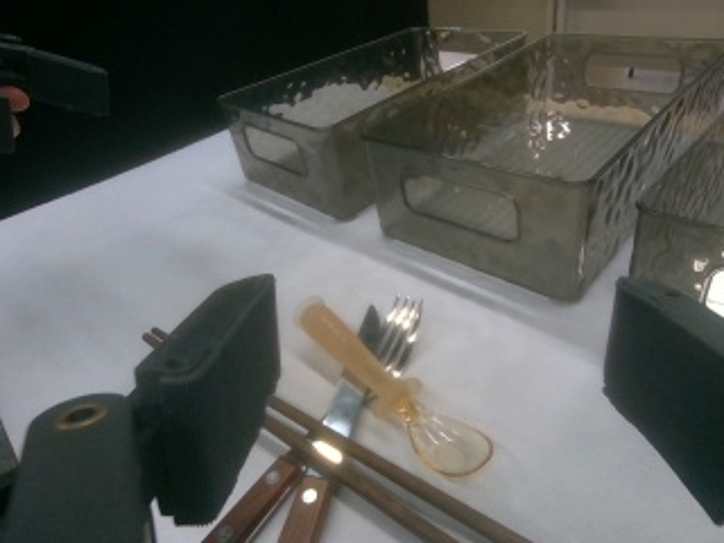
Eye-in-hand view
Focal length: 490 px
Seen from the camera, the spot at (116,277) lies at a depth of 14.9 in.
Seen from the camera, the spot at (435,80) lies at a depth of 15.4 in.
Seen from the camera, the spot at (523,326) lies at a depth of 10.3 in.
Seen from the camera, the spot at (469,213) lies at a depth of 14.1 in.
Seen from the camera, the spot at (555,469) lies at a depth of 7.7 in.
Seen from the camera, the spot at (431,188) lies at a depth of 15.4 in.
